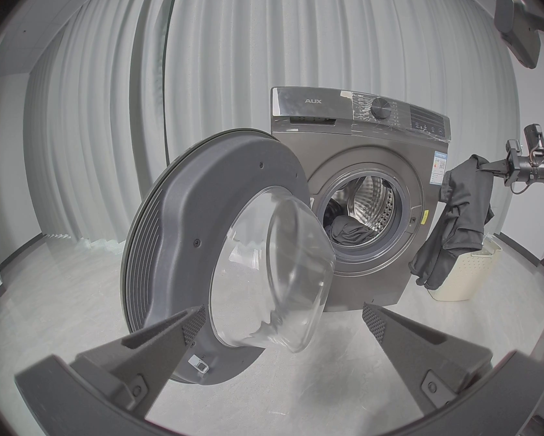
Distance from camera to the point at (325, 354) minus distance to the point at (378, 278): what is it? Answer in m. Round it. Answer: -0.08
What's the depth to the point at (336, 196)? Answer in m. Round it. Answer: 0.77
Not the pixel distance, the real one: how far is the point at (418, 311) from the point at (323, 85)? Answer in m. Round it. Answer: 1.36
